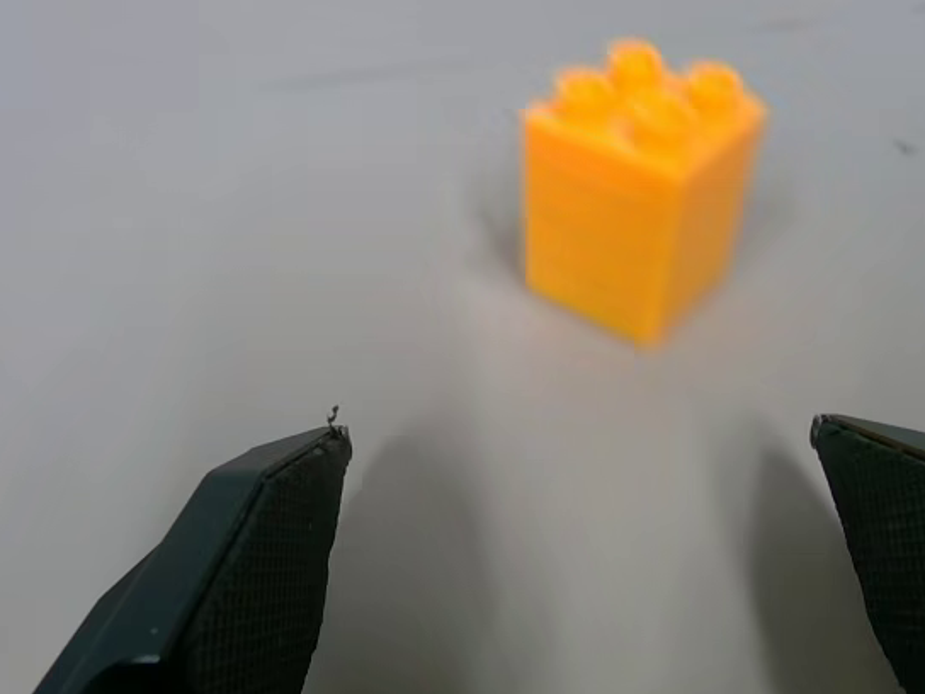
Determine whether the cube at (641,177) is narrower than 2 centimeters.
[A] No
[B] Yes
A

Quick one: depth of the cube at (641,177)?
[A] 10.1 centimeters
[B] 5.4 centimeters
A

